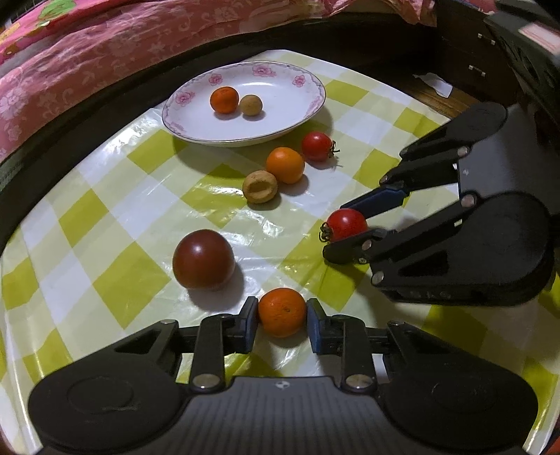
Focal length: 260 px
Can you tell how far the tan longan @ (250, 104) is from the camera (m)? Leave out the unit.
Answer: 0.254
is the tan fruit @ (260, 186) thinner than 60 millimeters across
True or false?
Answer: True.
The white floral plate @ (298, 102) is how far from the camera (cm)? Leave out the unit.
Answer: 27.4
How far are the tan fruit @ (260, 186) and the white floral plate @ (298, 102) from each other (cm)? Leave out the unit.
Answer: 14.5
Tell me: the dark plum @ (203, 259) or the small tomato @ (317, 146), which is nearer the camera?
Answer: dark plum
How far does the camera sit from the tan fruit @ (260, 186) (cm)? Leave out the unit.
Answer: 20.3
